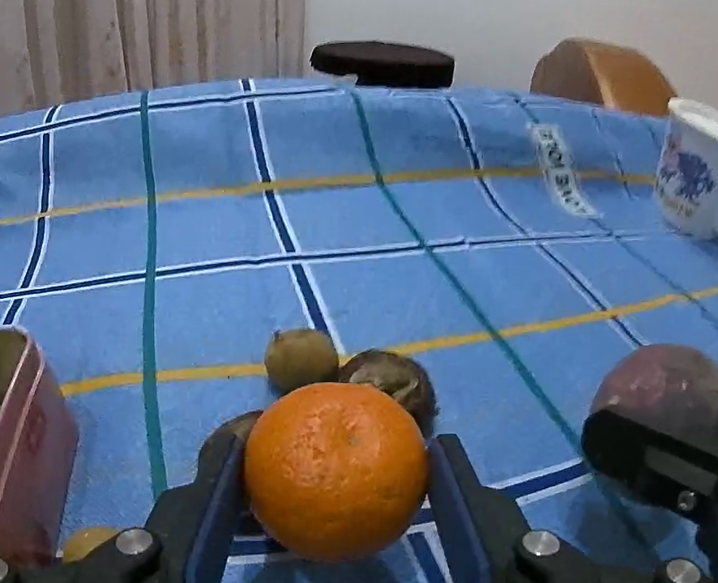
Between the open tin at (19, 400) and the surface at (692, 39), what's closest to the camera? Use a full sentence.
In the comparison between the open tin at (19, 400) and the surface at (692, 39), the closer to the camera is the open tin at (19, 400).
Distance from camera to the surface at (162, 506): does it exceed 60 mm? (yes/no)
yes
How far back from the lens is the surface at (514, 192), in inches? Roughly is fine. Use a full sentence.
From the viewpoint of this photo, the surface at (514, 192) is 14 in away.
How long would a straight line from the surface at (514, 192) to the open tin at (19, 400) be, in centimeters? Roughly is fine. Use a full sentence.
The direct distance between the surface at (514, 192) and the open tin at (19, 400) works out to 34 cm.
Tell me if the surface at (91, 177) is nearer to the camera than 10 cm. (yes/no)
no
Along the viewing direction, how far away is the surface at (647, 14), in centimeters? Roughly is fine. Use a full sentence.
The surface at (647, 14) lies at roughly 189 cm from the camera.
